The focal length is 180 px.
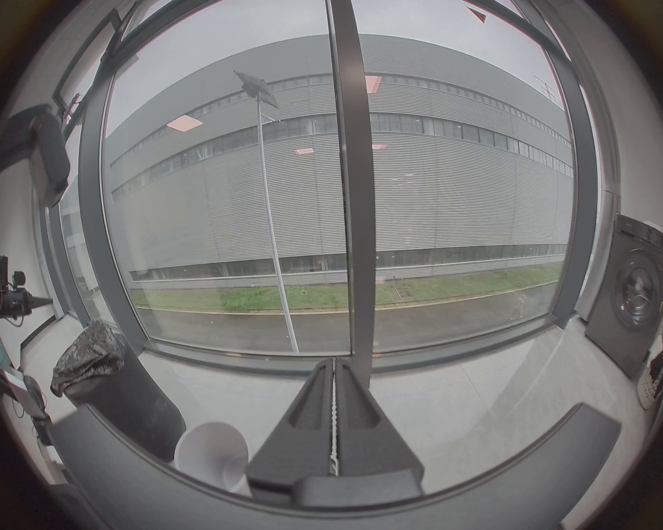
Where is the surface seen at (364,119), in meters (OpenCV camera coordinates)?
(0.083, -0.367, 0.368)

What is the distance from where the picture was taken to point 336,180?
1.847 feet

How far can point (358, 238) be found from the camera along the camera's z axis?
0.47 m

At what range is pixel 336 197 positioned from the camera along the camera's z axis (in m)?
0.58

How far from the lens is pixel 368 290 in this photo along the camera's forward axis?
50.2cm

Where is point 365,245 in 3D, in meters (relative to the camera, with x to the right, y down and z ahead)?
(0.090, -0.054, 0.473)

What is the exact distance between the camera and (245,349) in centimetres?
83.2

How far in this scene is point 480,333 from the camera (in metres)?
0.77

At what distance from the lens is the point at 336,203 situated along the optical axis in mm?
589

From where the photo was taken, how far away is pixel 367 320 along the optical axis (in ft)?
1.75

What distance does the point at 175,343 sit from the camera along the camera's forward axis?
33.57 inches
